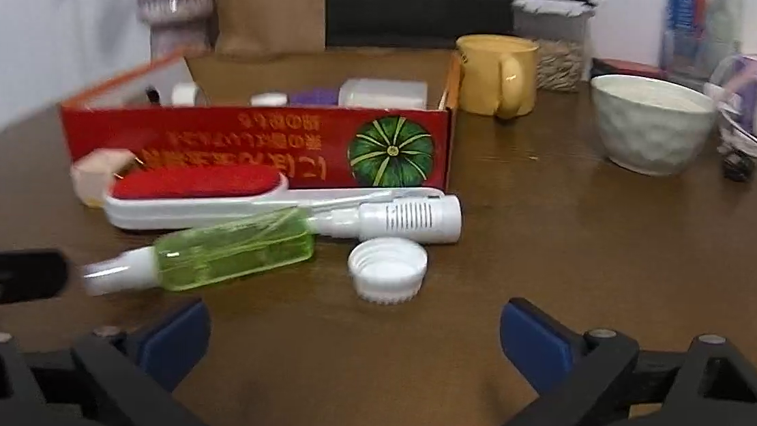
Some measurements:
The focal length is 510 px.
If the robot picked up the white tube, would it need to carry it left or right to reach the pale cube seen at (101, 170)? left
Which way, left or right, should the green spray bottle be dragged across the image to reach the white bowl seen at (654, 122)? right
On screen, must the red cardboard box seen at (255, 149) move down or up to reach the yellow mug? up
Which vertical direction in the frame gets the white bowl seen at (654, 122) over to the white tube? down
